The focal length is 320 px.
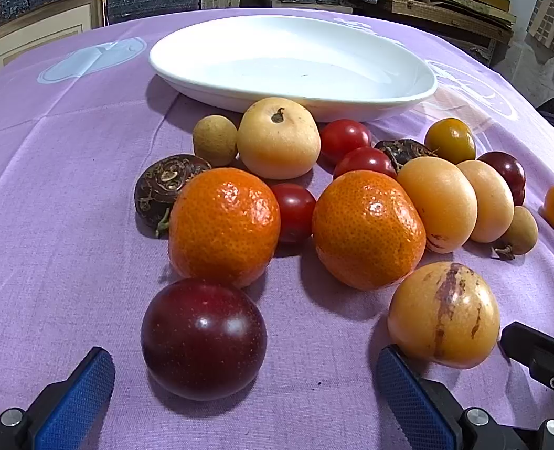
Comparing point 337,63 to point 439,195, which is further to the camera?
point 337,63

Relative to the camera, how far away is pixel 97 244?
0.141 meters

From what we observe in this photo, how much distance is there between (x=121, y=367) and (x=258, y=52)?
32.5 cm

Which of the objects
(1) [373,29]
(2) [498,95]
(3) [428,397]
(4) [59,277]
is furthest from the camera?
(1) [373,29]

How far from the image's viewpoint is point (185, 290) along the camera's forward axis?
0.303 ft

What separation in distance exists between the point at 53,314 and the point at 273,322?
97 mm

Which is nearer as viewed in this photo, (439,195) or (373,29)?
(439,195)

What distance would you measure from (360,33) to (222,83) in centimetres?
19.4

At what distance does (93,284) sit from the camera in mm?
126

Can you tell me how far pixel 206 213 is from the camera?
0.101m

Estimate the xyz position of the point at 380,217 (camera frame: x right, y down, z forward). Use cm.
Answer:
(3.6, -0.3, 10.9)

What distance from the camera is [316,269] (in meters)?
0.140

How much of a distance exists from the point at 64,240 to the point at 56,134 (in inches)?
5.11

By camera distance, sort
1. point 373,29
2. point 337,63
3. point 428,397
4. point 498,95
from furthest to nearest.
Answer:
point 373,29, point 498,95, point 337,63, point 428,397

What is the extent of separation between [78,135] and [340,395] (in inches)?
9.64

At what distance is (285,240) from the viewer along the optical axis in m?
0.141

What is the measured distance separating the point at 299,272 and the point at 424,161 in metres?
0.078

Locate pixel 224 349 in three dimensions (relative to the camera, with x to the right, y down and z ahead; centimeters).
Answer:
(-1.4, 3.5, 8.4)

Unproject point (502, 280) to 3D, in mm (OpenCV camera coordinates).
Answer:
(125, 26, 145)

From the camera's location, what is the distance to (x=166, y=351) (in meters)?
0.082

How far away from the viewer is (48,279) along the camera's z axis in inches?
4.91

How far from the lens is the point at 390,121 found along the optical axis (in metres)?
0.241

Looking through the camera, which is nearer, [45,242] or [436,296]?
[436,296]
